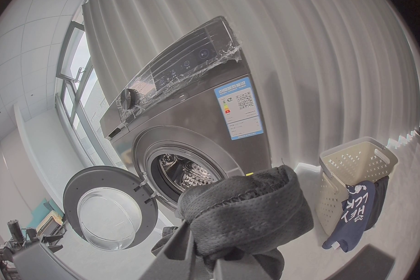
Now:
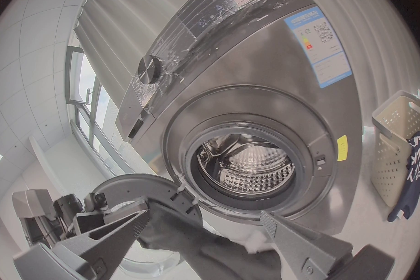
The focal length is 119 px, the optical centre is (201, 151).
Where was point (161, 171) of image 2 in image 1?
[130, 167]
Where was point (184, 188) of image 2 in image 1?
[146, 183]
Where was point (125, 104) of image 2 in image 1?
[110, 113]
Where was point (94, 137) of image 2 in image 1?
[75, 115]
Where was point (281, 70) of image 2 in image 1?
[206, 124]
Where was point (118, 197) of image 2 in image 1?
[94, 183]
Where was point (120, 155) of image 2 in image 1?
[98, 138]
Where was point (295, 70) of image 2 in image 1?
[215, 126]
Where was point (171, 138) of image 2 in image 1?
[139, 146]
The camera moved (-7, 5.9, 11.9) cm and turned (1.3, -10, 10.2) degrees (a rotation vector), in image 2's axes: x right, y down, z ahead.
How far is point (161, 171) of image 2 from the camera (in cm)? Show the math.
Same point in image 1: (130, 167)
Lens distortion: too large to triangulate
Depth ≈ 42.7 cm
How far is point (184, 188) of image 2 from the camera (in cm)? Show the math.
Same point in image 1: (146, 183)
Lens distortion: too large to triangulate
Depth ≈ 41.1 cm
